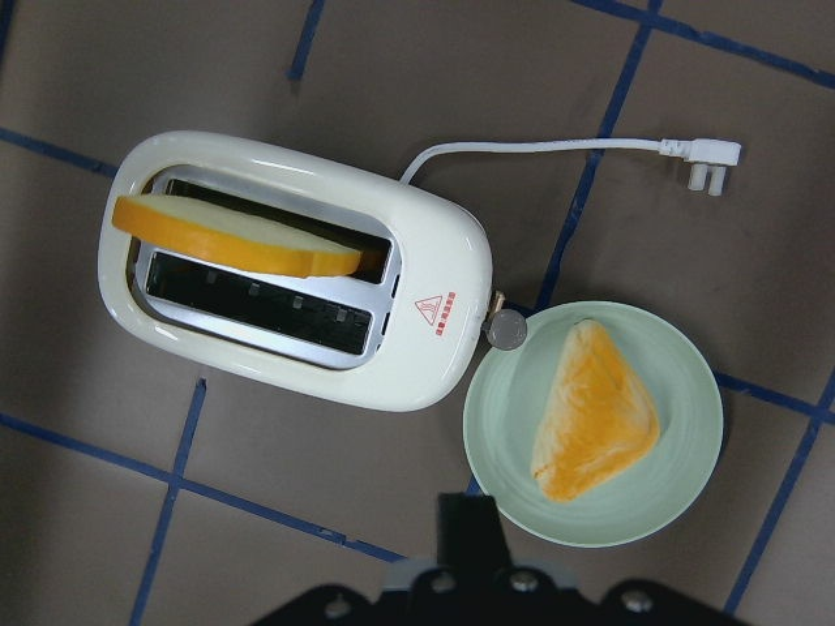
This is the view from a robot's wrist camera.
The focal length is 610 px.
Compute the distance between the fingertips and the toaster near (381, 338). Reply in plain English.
That's about 187 millimeters.
